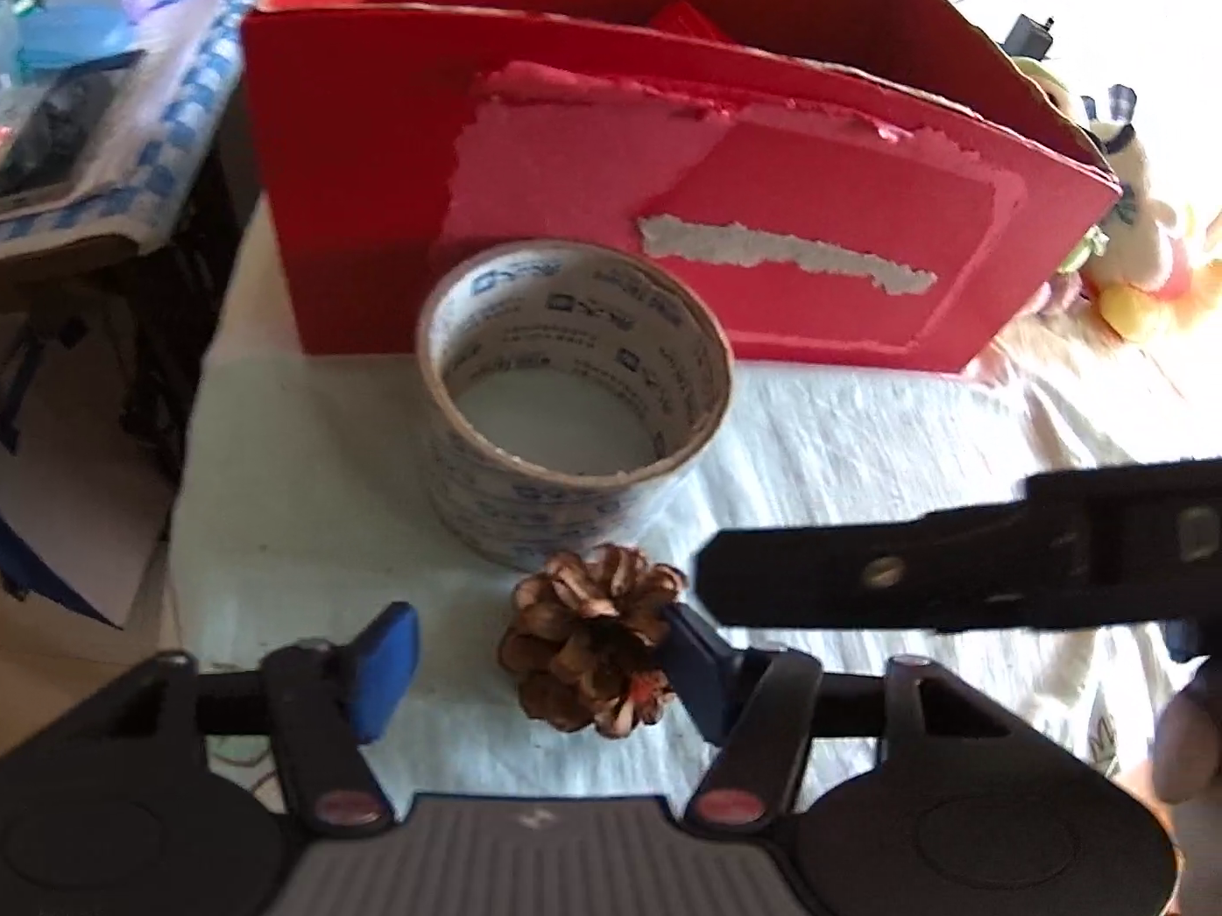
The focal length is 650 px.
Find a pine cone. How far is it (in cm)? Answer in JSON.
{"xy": [592, 651], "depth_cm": 14.5}
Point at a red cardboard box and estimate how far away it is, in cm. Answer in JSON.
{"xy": [697, 165], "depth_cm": 16.1}
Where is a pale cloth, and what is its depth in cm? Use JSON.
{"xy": [829, 437], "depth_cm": 23.4}
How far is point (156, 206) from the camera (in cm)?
28.1
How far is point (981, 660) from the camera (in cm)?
20.3
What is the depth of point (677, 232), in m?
0.183
